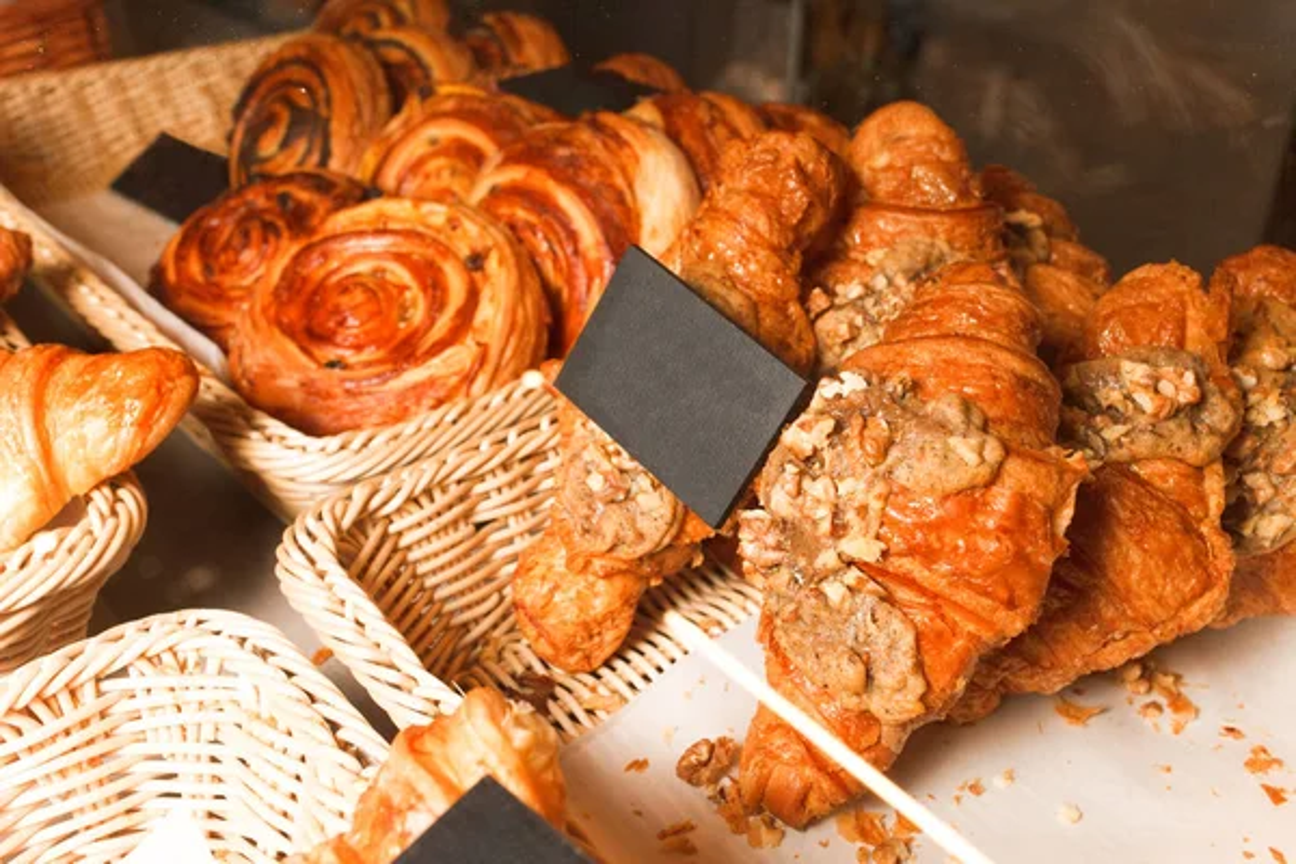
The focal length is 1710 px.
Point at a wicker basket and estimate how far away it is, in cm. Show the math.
Pixel: (459, 575)
Endpoints: (281, 549), (744, 618)
Apparent size = √((744 - 281)² + (618 - 549)²) = 468 px
True size ≈ 15.1 cm
Depth = focal length · true size / apparent size = 1710 · 15.1 / 468 = 55.2 cm
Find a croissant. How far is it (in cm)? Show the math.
Pixel: (903, 532)
Endpoints: (787, 821), (1003, 277)
Apparent size = √((1003 - 787)² + (821 - 277)²) = 585 px
True size ≈ 14.9 cm
Depth = focal length · true size / apparent size = 1710 · 14.9 / 585 = 43.6 cm
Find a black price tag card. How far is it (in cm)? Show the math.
Pixel: (679, 385)
Endpoints: (603, 292), (752, 474)
Apparent size = √((752 - 603)² + (474 - 292)²) = 235 px
True size ≈ 6.5 cm
Depth = focal length · true size / apparent size = 1710 · 6.5 / 235 = 47.3 cm
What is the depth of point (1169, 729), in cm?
52.8
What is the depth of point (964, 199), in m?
0.54
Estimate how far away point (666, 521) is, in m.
0.50
